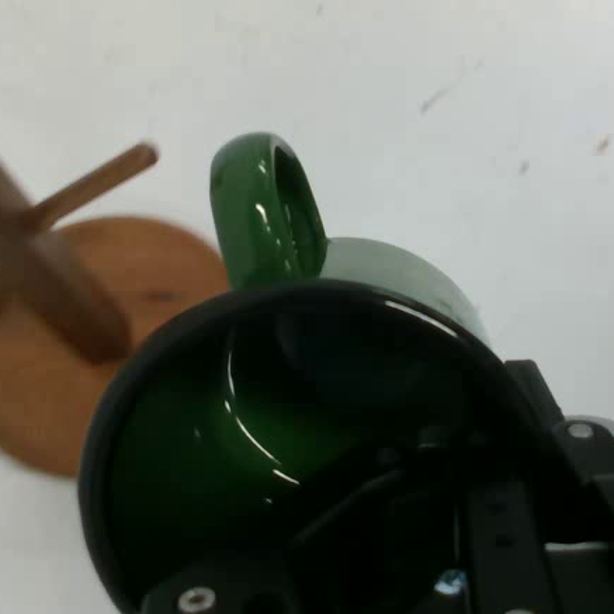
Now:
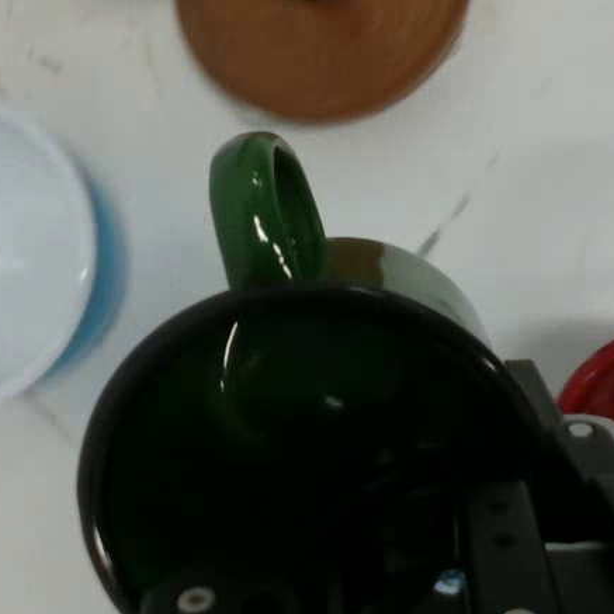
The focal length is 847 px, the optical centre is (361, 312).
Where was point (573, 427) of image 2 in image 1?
on the gripper
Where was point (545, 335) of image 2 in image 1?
out of view
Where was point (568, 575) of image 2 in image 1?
on the gripper
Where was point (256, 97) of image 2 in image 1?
[13, 439]
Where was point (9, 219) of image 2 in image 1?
out of view
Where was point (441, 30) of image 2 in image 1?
hidden
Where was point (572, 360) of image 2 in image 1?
out of view
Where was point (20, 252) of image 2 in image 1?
out of view
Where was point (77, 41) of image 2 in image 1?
out of view
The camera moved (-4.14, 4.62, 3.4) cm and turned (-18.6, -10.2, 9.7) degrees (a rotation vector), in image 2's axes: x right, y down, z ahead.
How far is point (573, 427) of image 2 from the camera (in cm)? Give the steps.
Same point in image 1: it moves with the camera, so can't triangulate
Estimated depth ≈ 15.5 cm
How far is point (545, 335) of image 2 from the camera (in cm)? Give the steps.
Same point in image 1: out of view, so can't triangulate
Estimated depth ≈ 37.6 cm
